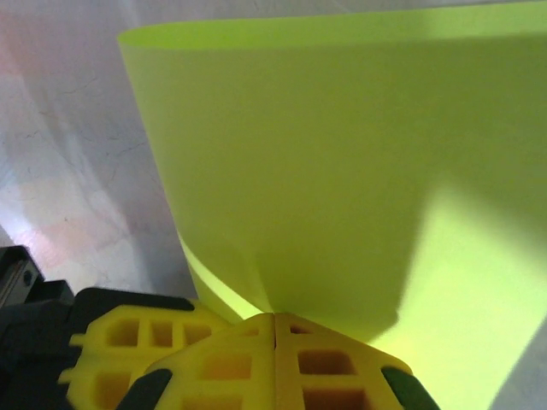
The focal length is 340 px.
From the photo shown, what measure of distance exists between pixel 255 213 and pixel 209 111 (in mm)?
24

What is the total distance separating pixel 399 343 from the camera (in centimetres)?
7.5

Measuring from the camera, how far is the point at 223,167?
0.076 meters

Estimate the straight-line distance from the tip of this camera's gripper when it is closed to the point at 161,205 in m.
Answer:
0.076

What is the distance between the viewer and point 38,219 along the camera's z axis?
27.2 centimetres

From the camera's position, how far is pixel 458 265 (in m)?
0.061

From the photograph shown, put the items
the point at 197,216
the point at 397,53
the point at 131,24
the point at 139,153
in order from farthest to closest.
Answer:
the point at 139,153 > the point at 131,24 > the point at 197,216 > the point at 397,53

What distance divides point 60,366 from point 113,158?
9.3cm

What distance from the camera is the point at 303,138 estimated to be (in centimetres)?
6.1

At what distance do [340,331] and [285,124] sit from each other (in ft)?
0.171

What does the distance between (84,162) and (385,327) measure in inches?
6.71

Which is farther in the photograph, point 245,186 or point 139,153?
point 139,153

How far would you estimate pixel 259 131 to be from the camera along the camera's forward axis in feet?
0.214

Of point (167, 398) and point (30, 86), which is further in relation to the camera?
point (30, 86)

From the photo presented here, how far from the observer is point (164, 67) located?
0.245ft

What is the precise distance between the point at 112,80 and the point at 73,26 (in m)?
0.035

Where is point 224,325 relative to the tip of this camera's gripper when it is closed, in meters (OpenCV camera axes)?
(-0.017, 0.006, 0.022)

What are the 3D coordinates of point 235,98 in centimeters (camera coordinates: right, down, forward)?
(-0.7, -2.1, 6.6)

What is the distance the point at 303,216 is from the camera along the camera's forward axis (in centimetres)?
6.9

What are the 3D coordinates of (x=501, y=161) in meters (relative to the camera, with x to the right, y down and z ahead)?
(0.035, -0.007, 0.050)

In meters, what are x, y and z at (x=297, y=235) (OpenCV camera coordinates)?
(0.006, 0.006, 0.072)

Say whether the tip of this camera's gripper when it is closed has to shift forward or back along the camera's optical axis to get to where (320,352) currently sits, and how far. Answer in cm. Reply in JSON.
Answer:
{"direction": "back", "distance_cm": 2.1}

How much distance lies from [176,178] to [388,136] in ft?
0.190

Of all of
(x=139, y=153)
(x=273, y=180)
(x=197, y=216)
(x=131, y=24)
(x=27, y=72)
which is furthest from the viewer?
(x=27, y=72)

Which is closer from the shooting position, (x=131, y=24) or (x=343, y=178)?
(x=343, y=178)

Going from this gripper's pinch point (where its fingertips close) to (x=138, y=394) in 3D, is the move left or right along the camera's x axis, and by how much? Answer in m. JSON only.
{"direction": "left", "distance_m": 0.024}

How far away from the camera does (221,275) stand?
0.315 ft
